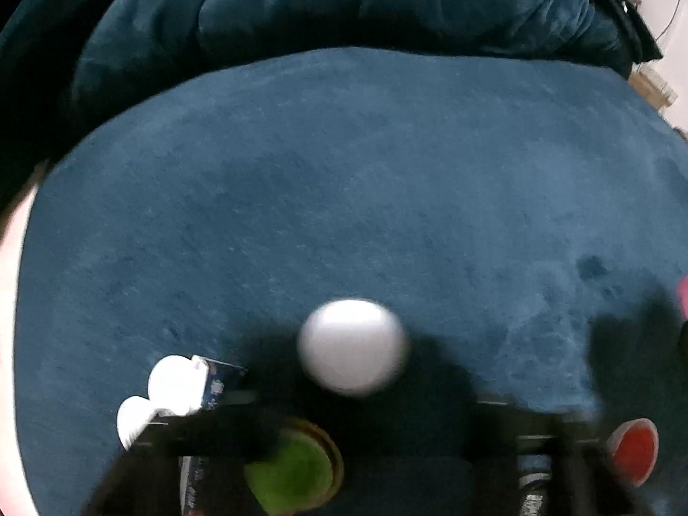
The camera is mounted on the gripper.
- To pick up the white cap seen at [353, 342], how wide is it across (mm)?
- 42 millimeters
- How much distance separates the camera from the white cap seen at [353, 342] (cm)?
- 10.9 centimeters
